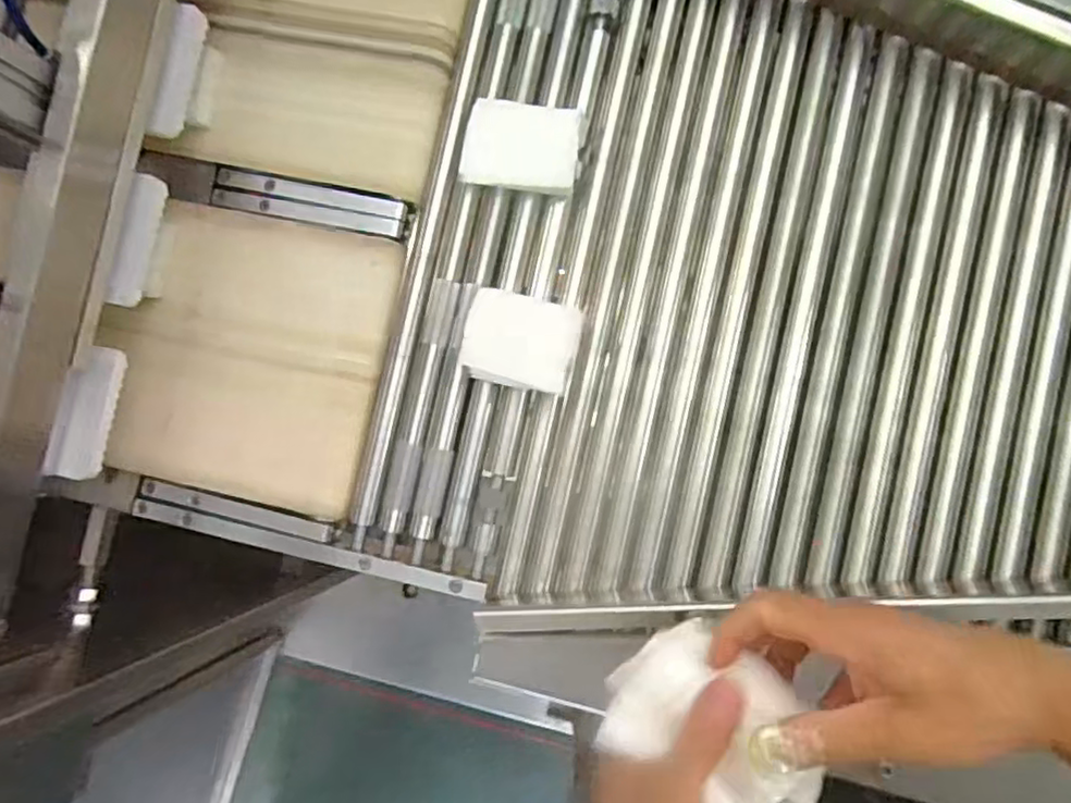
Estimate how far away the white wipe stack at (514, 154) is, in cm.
63.2
